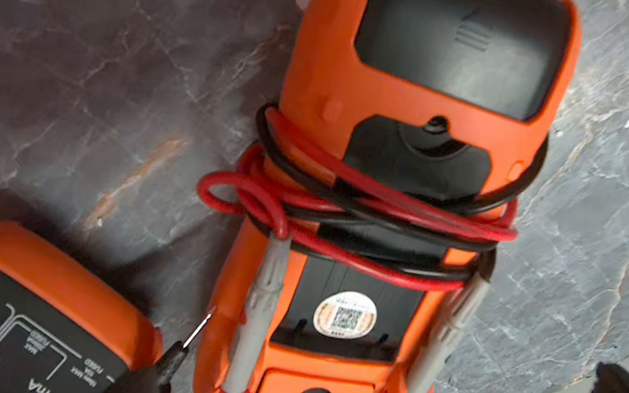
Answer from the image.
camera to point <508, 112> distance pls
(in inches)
Roughly 4.5 in from the viewpoint.

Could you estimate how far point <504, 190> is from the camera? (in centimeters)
The depth is 12.4 cm.

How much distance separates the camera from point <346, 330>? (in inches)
Estimated at 5.9 in.

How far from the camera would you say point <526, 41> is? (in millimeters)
Around 107 mm.

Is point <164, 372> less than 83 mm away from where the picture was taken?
no

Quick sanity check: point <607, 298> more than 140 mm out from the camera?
yes

